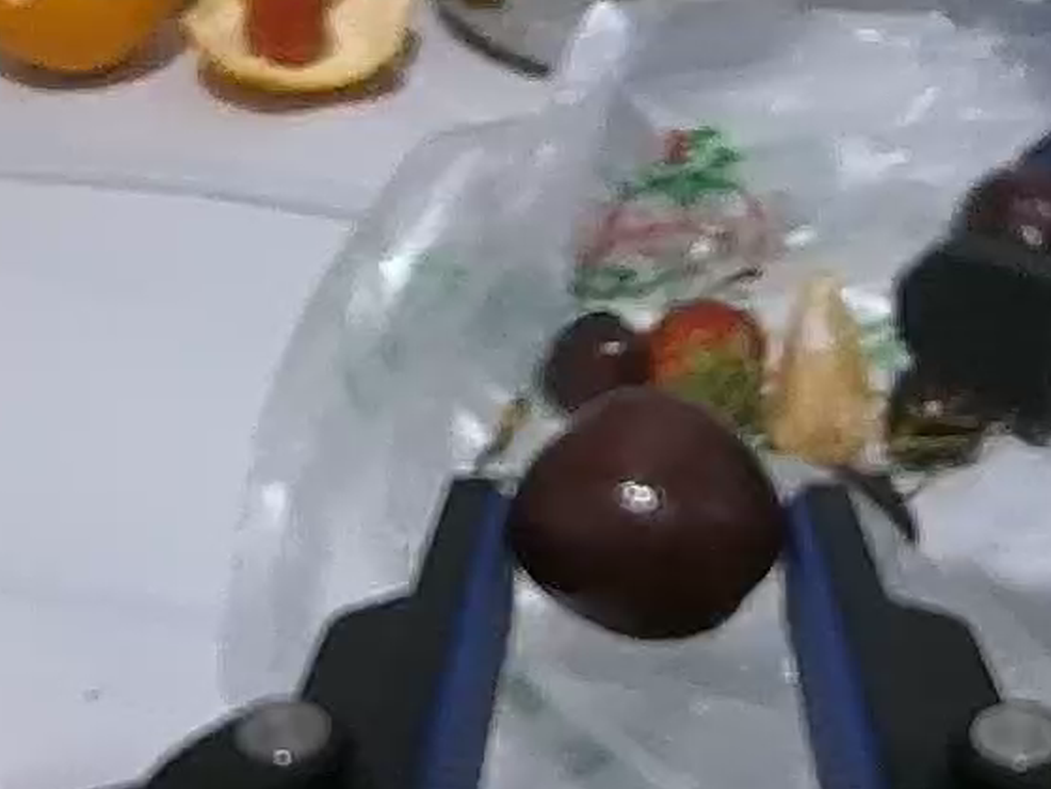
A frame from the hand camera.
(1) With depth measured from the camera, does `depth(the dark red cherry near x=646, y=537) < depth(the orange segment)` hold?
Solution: Yes.
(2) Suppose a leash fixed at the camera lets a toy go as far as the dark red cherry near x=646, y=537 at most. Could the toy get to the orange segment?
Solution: No.
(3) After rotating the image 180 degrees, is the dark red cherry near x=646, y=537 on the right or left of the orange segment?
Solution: Right.
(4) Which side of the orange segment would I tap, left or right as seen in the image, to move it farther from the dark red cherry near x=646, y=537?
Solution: Left.
